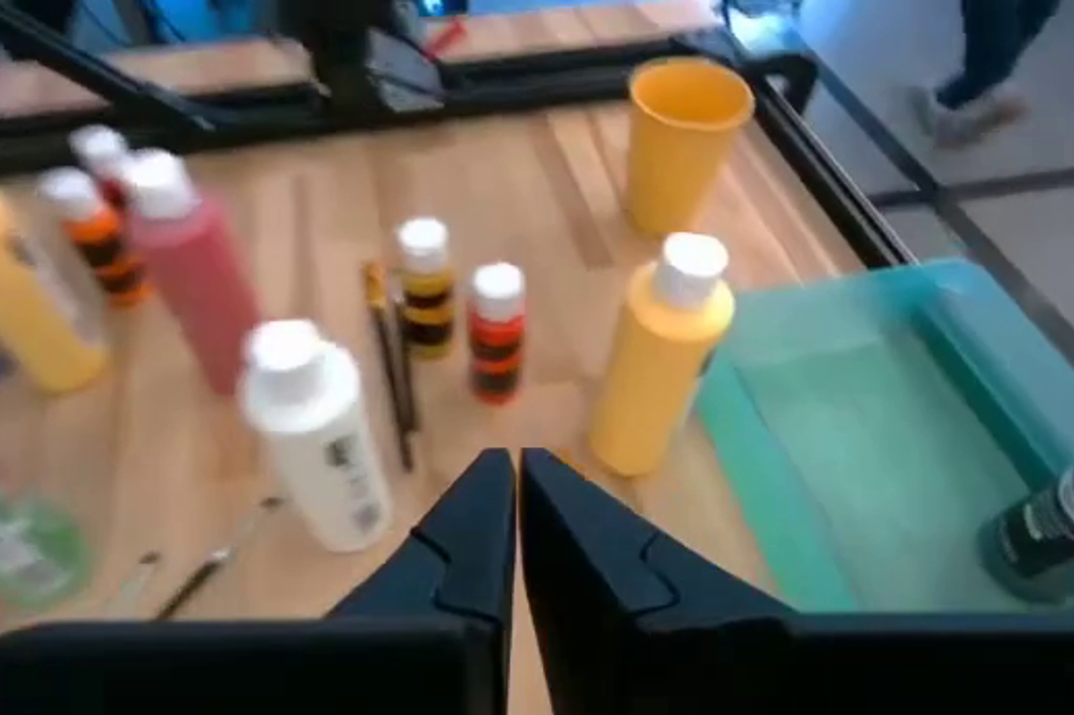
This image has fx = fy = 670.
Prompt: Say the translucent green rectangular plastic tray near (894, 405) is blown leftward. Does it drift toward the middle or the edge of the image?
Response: the middle

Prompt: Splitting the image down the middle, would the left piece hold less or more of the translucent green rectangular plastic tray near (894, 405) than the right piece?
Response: less

